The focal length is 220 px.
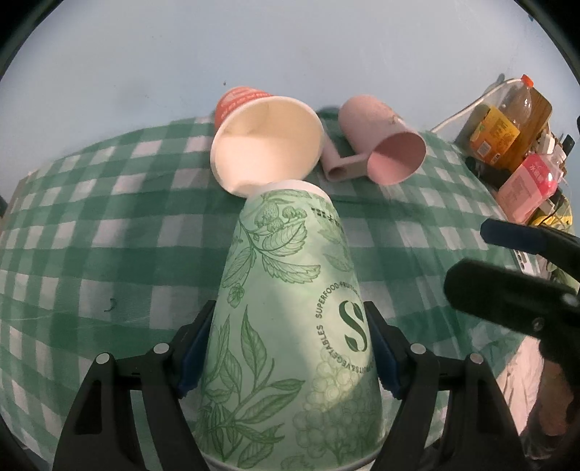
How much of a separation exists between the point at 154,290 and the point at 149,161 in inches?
5.68

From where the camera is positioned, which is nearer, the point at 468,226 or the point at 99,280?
the point at 99,280

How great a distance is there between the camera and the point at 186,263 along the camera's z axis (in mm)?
146

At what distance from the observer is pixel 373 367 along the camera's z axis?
2.77 inches

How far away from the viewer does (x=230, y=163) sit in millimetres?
167

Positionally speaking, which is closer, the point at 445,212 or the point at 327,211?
the point at 327,211

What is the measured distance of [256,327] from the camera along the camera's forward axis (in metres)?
0.069

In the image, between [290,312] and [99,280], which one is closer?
[290,312]

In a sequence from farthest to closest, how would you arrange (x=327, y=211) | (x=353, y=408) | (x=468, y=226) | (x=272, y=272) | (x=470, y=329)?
1. (x=468, y=226)
2. (x=470, y=329)
3. (x=327, y=211)
4. (x=272, y=272)
5. (x=353, y=408)

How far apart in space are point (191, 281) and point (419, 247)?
0.199 meters

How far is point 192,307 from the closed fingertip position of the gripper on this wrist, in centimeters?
6.3

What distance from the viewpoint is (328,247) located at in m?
0.093

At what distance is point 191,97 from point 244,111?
0.158 meters

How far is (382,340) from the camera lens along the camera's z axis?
0.078 meters

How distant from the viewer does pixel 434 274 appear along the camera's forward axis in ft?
0.577

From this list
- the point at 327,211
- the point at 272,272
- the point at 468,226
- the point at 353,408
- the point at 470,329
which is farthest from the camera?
the point at 468,226

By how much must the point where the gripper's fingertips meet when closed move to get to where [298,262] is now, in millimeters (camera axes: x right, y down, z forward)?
(4, -28, -46)

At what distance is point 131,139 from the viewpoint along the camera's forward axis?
0.678ft

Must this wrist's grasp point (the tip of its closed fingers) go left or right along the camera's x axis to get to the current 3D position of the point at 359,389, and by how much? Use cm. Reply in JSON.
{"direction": "right", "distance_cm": 2.3}

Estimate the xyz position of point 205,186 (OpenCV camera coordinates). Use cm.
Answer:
(-7.3, -5.2, 18.3)

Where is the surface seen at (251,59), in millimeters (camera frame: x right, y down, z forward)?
(-44, -214, 189)

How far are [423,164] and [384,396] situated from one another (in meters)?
0.302

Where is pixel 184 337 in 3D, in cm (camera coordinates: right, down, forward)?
(-4.2, 3.8, 7.8)

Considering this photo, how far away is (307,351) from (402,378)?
3.7 cm

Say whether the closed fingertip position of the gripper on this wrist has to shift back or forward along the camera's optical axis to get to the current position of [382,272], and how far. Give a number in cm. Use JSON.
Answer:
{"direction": "forward", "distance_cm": 3.8}

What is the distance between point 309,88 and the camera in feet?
0.791

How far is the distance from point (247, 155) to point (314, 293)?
0.153 m
